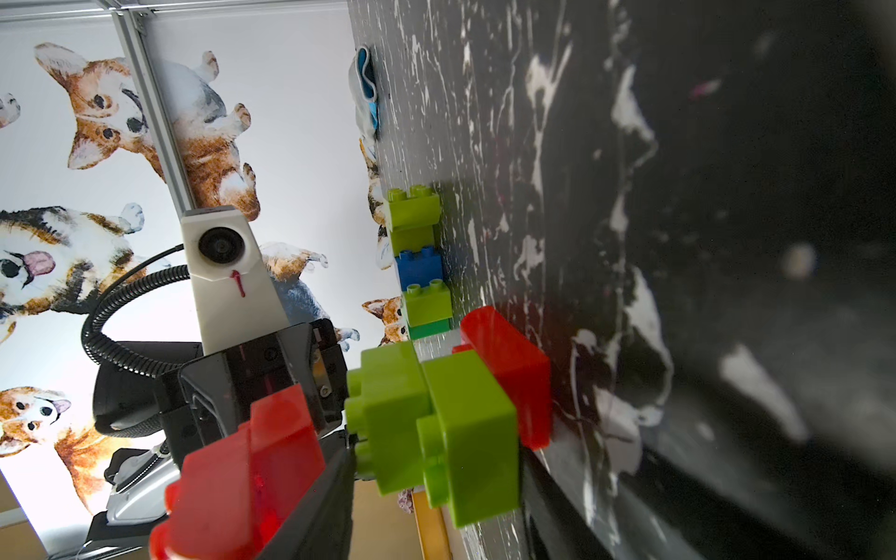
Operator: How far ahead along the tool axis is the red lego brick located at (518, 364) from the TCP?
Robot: 1.2 cm.
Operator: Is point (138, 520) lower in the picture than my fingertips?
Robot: Yes.
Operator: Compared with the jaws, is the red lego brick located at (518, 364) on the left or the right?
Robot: Right.
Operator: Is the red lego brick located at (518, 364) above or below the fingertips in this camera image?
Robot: Above.
